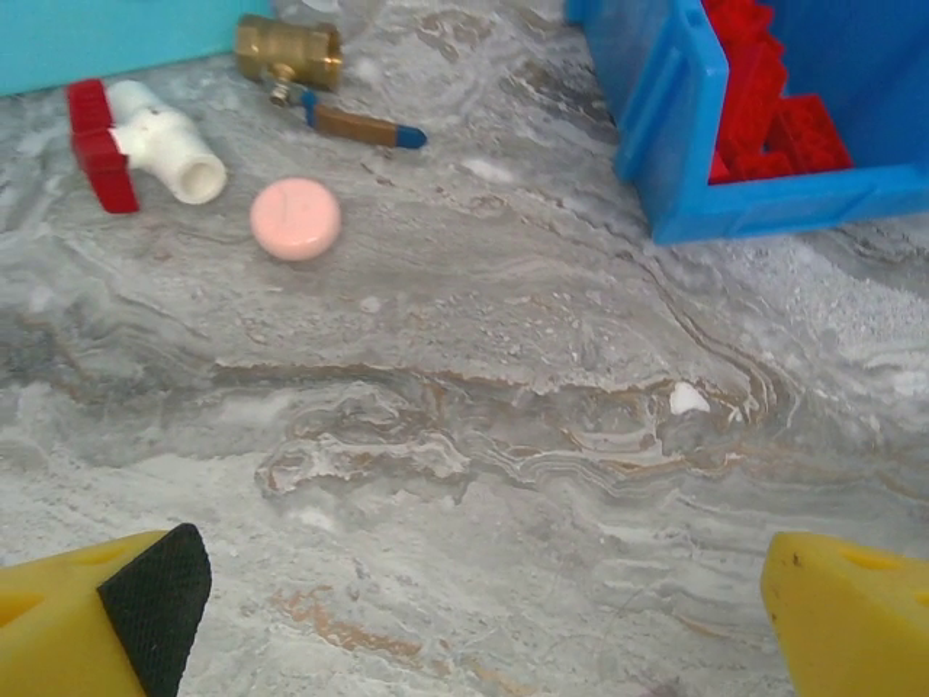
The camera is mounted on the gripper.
> Someone facing the camera is told to glance toward the pink disc. With 12 o'clock straight ahead, should they glance nearer 3 o'clock or 9 o'clock?
3 o'clock
> In the unaltered camera image, is the pink disc to the left or right of the gripper?
left
> Would swinging the camera left bring the bin at (857,54) closer to the middle of the image?
no
